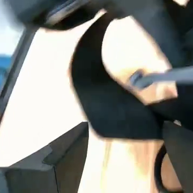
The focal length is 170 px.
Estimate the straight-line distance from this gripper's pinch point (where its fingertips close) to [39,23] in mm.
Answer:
87

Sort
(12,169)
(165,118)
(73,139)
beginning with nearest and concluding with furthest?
1. (12,169)
2. (73,139)
3. (165,118)

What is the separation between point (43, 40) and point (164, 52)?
0.713 feet

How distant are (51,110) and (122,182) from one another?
122 millimetres

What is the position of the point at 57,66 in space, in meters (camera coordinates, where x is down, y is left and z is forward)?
(-0.042, 0.054, 0.249)

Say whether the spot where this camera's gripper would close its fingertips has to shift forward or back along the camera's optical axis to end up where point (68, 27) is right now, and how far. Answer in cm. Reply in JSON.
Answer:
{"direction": "forward", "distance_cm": 3.7}

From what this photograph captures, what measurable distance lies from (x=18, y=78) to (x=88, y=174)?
15.9 centimetres

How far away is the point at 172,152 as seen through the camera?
0.292 feet

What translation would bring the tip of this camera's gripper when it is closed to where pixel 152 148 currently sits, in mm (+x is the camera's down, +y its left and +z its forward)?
(41, -46, 87)

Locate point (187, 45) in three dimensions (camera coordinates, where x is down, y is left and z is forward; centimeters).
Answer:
(-2.9, -5.1, 9.4)

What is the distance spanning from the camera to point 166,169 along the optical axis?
0.185 meters

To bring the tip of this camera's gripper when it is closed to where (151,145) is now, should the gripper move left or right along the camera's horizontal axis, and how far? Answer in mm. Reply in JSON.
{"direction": "right", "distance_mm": 45}

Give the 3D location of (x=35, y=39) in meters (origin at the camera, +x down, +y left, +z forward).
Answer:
(-0.087, 0.093, 0.271)

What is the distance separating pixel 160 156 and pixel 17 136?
0.567 feet

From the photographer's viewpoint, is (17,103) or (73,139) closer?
(73,139)

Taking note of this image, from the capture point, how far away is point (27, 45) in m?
0.268

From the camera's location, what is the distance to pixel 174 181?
180 mm

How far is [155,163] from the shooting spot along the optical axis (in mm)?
189

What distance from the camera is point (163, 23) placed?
0.287ft

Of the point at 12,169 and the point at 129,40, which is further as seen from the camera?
the point at 129,40

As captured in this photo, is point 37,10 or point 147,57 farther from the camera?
point 147,57

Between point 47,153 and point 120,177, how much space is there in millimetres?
146

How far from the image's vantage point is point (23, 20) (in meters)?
0.106

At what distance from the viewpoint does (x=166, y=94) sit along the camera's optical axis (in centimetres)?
21.5

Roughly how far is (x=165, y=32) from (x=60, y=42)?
20.1 centimetres

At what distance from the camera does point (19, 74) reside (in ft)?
0.822

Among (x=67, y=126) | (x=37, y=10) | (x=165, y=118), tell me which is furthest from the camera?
(x=67, y=126)
